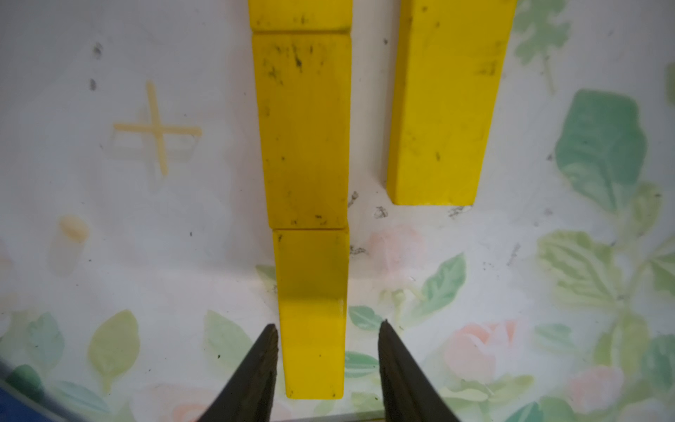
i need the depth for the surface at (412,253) The depth is 0.108 meters.
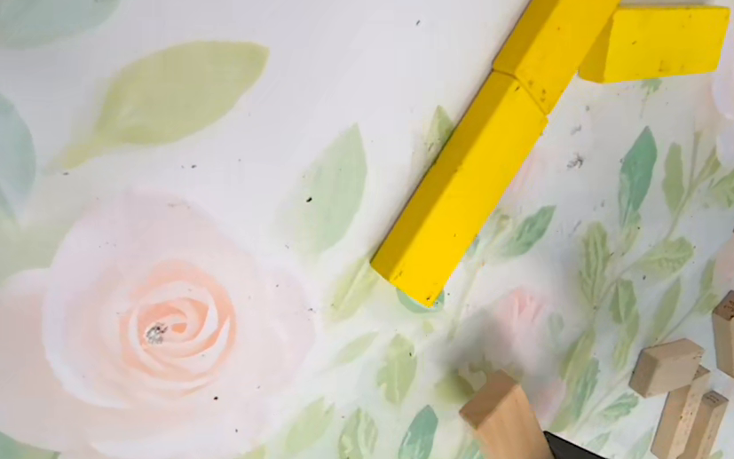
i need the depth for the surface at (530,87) The depth is 0.236 meters.
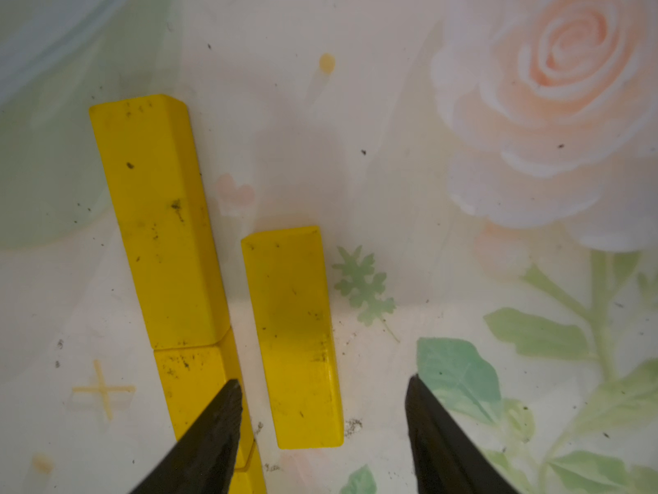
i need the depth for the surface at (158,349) The depth is 0.118 meters.
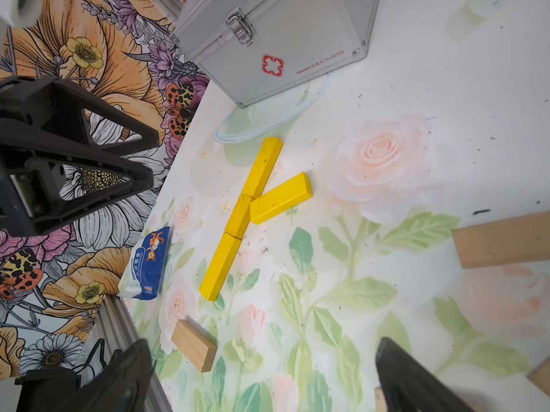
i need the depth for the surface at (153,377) The depth is 0.354 meters.
